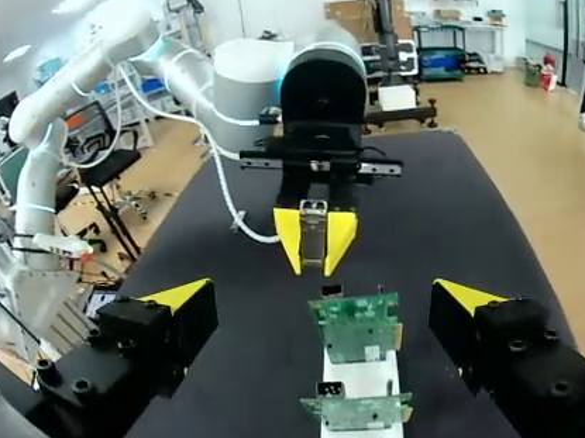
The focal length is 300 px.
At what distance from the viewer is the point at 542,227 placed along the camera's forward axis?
3.717 ft

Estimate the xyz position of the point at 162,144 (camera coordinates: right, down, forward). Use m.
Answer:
(-1.643, -0.873, 3.391)

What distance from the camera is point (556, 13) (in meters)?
1.899

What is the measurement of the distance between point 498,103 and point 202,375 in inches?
125.86

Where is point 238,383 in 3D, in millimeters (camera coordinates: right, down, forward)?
(-69, 197, 312)

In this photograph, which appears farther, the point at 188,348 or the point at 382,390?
the point at 382,390

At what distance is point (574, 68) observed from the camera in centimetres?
206.3

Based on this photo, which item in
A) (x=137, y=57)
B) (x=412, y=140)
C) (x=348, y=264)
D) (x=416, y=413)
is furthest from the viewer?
(x=412, y=140)

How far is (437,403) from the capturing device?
9.26 inches

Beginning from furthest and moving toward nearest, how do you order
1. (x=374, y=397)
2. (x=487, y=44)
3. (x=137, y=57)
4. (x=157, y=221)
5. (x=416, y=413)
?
1. (x=487, y=44)
2. (x=157, y=221)
3. (x=137, y=57)
4. (x=416, y=413)
5. (x=374, y=397)

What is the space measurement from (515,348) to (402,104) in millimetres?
2242

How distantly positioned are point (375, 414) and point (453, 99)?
3134 millimetres

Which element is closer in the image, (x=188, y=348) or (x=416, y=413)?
(x=188, y=348)

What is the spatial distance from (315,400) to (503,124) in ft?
8.742

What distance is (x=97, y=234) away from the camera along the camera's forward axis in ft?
6.974

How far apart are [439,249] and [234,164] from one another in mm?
532

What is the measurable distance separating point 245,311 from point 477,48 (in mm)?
4320

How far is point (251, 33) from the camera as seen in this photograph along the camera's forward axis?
10.821 feet

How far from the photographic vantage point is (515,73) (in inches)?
113.06

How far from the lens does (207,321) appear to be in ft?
0.356

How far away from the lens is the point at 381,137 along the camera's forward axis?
68.0cm

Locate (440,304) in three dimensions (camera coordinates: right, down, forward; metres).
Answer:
(0.053, 0.034, 0.097)

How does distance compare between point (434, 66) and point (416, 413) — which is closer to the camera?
point (416, 413)
